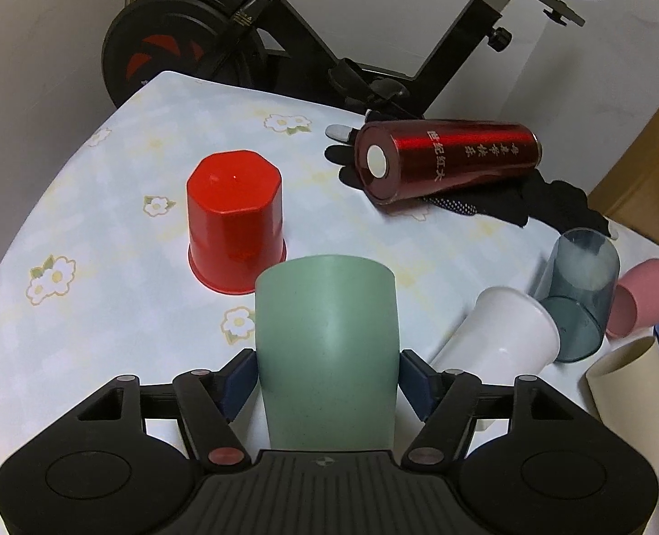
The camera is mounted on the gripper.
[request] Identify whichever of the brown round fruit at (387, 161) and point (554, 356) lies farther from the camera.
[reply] No brown round fruit in this image.
